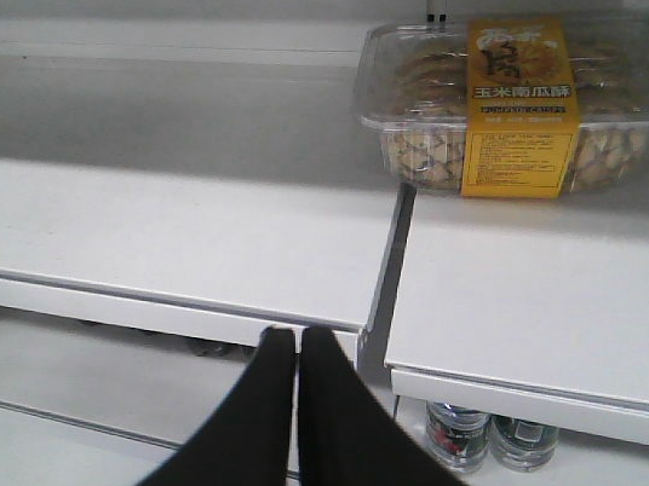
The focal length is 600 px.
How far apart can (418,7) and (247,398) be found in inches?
23.05

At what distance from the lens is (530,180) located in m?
0.465

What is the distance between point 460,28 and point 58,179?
410mm

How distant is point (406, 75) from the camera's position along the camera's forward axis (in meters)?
0.486

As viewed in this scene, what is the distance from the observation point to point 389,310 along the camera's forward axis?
0.443 m

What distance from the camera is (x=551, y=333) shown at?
0.404 meters

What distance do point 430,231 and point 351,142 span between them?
0.146 meters

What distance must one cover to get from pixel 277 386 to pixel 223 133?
1.795 ft

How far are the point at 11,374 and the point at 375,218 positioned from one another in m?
0.603

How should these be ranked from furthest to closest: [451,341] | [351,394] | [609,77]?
[609,77], [451,341], [351,394]

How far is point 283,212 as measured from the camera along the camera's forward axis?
0.519 m

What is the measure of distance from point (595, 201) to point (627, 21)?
0.523 feet

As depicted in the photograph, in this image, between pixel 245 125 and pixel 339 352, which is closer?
pixel 339 352

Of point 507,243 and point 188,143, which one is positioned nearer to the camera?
point 507,243

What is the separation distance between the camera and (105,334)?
2.767 feet

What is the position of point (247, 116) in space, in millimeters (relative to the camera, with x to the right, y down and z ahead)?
(-81, -135, 630)

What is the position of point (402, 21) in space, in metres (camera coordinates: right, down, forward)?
(0.081, -0.230, 0.616)

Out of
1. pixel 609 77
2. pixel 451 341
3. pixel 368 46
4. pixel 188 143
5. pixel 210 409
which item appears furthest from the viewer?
pixel 210 409

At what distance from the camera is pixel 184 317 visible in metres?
0.465

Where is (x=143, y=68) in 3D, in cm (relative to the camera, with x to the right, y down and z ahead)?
(-22.5, -21.9, 73.3)

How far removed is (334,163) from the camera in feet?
1.835

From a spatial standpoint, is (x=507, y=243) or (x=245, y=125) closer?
(x=507, y=243)

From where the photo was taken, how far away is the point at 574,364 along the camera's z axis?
386 millimetres
